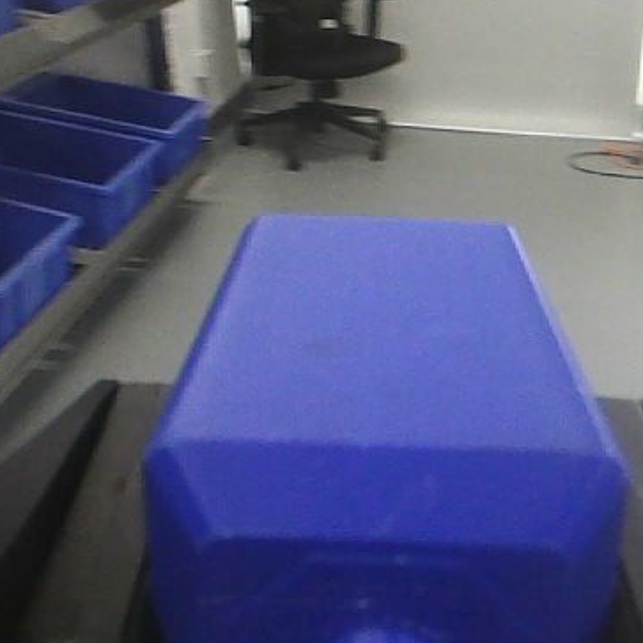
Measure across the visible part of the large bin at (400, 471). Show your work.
Physical span ≈ 4.3 cm
Edge pixels: (146, 471), (626, 471)
Span in pixels = 626 - 146 = 480 px
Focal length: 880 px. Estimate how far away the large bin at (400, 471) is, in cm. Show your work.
Depth = focal length · physical span / span in pixels = 880 · 4.3 / 480 = 7.9 cm
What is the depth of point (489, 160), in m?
3.37
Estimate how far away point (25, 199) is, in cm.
214.8
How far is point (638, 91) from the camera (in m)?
3.46
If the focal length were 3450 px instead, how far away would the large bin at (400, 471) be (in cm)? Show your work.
Depth = focal length · physical span / span in pixels = 3450 · 4.3 / 480 = 30.9 cm
